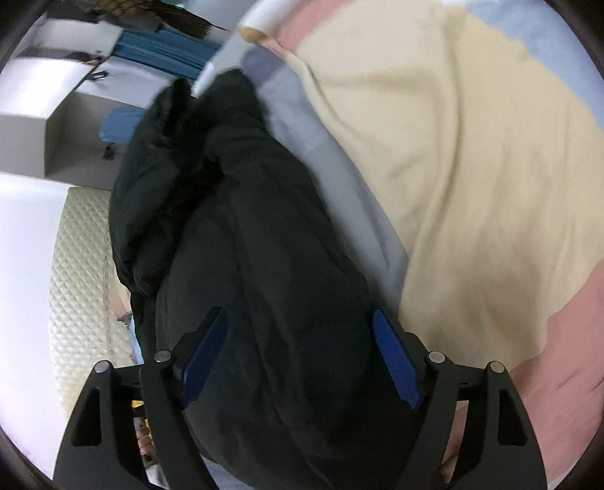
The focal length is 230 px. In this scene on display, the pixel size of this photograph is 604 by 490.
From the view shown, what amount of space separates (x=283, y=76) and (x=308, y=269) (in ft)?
0.895

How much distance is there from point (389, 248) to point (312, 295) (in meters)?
0.058

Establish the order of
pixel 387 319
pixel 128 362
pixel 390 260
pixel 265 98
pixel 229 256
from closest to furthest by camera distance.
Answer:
pixel 387 319, pixel 390 260, pixel 229 256, pixel 265 98, pixel 128 362

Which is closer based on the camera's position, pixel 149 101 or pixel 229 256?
pixel 229 256

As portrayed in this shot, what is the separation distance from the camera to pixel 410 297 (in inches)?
4.80

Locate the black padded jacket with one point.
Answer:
(234, 234)

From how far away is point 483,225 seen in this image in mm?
100

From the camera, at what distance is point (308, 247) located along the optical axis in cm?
13.9

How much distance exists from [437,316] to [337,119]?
16.4cm

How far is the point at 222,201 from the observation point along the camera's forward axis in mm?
223

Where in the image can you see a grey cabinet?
(63, 124)

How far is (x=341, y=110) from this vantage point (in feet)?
0.565

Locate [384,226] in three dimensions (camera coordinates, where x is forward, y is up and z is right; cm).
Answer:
(14.3, 1.4, 5.5)

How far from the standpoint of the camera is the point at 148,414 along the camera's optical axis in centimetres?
4.2

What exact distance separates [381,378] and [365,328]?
0.102 ft

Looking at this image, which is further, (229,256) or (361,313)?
(229,256)

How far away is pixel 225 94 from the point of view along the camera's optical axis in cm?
22.7

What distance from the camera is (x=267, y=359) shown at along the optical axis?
0.122 metres

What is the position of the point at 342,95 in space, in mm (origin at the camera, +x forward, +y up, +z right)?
(174, 138, 40)
